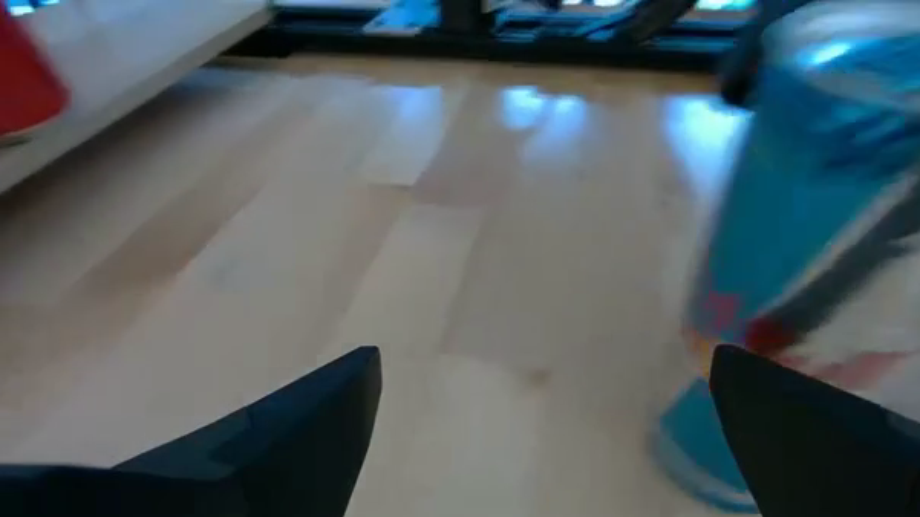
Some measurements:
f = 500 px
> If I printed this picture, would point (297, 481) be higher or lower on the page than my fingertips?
Lower.
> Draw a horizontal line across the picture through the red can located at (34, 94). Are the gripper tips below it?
Yes.
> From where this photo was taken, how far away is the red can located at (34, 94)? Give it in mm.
245 mm.
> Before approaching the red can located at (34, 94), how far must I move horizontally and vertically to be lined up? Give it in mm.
239 mm to the left, 59 mm up.
